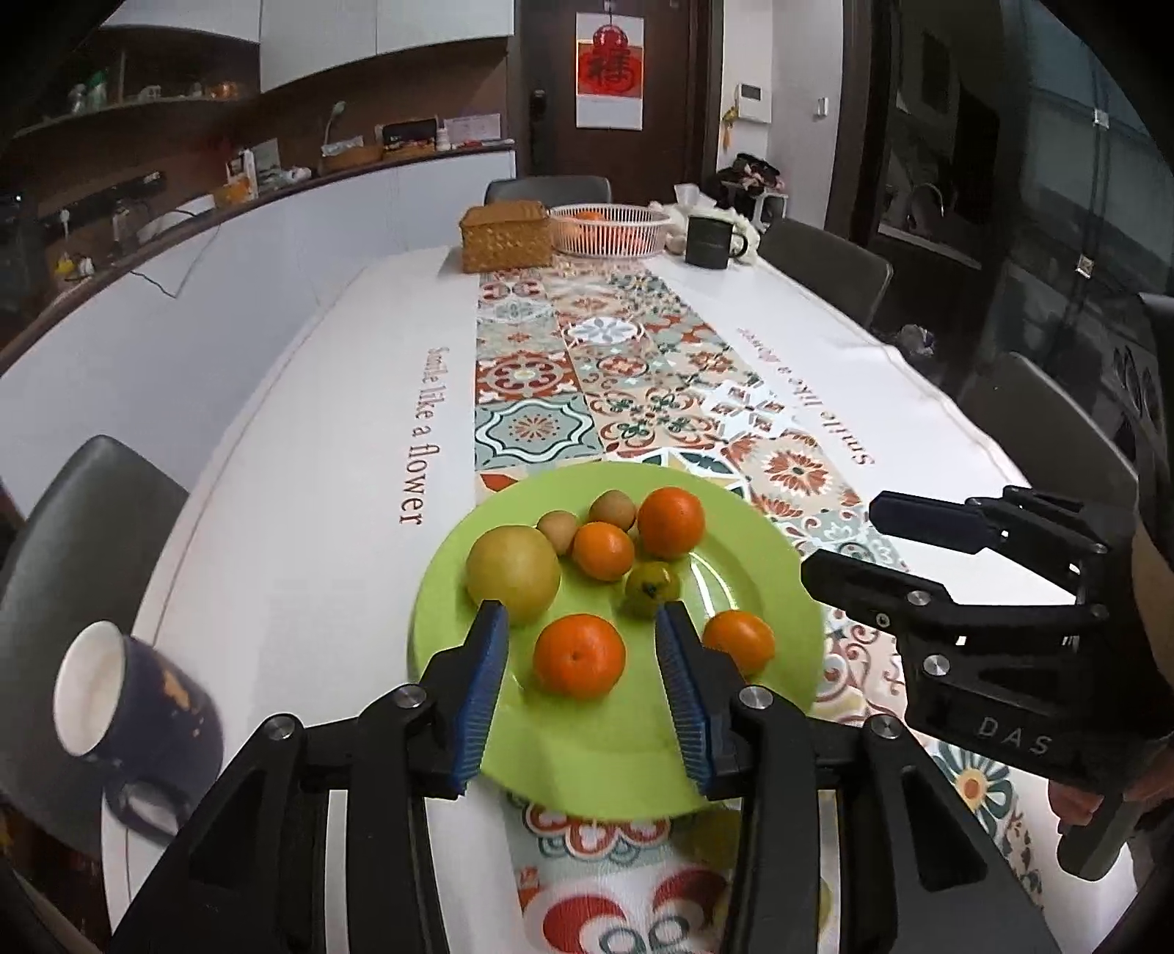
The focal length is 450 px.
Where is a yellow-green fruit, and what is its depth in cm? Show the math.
Position in the image: (511, 564)
Edges: (471, 548), (556, 594)
Apparent size = √((556 - 471)² + (594 - 548)²) = 97 px
True size ≈ 4.7 cm
Distance from the camera = focal length × true size / apparent size = 450 × 4.7 / 97 = 21.8 cm
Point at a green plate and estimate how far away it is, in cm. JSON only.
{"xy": [588, 759], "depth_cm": 17.4}
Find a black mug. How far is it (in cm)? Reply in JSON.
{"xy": [706, 243], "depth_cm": 69.5}
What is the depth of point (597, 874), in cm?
14.4
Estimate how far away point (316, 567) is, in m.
0.26
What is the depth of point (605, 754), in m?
0.18
